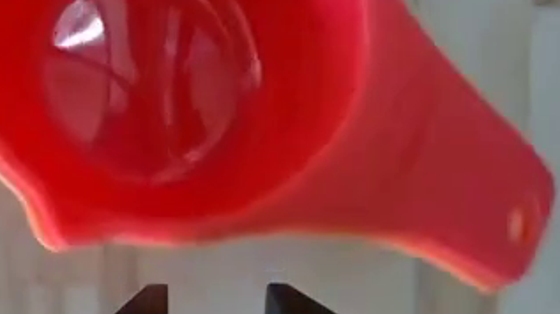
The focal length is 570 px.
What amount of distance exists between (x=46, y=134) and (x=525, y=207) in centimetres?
10.8

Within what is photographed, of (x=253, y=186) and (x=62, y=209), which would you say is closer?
(x=62, y=209)

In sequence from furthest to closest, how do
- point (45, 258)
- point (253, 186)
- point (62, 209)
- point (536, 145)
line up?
point (536, 145)
point (45, 258)
point (253, 186)
point (62, 209)

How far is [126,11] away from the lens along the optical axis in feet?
0.470

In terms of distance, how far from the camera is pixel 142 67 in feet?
0.476

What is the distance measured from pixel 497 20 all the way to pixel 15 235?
16.1cm

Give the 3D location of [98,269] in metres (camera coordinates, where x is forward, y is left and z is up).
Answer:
(0.149, 0.050, -0.030)

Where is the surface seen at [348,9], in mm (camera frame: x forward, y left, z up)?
(120, -13, 29)

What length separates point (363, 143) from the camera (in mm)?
115

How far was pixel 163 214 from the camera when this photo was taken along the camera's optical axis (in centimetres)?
10.5

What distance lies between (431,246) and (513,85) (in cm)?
9.3

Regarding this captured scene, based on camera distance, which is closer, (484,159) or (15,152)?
(15,152)

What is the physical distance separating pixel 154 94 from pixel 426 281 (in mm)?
101

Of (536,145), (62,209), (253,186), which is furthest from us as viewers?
(536,145)

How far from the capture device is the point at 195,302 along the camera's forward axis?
6.19 inches

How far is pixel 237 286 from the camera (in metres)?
0.162

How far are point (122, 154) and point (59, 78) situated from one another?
0.024 meters

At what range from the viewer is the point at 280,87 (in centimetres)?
14.2

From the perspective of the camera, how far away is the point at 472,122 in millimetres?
130

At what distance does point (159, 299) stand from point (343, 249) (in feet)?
0.290

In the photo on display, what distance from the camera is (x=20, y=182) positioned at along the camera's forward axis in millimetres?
93

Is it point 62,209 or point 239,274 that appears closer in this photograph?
point 62,209

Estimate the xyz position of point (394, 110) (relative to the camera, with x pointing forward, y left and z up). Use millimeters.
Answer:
(119, -21, 9)
